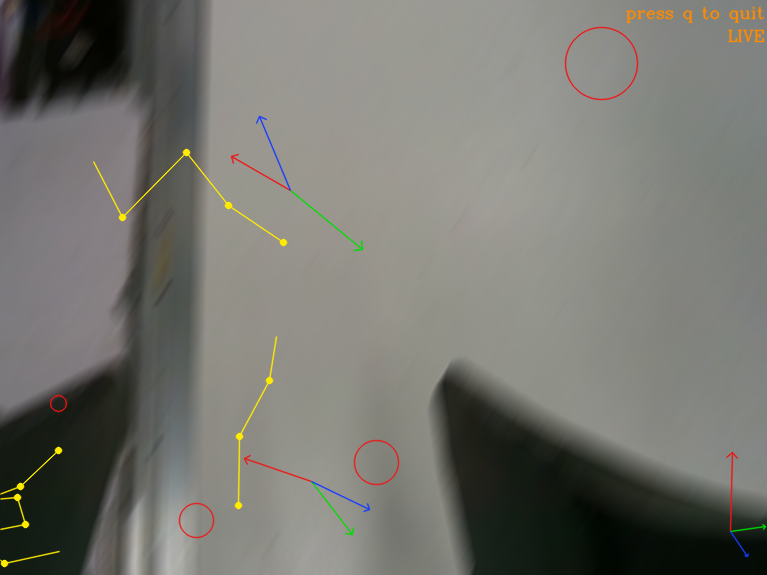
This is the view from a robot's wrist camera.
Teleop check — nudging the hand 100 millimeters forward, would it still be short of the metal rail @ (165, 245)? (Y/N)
Y

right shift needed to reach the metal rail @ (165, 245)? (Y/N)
N

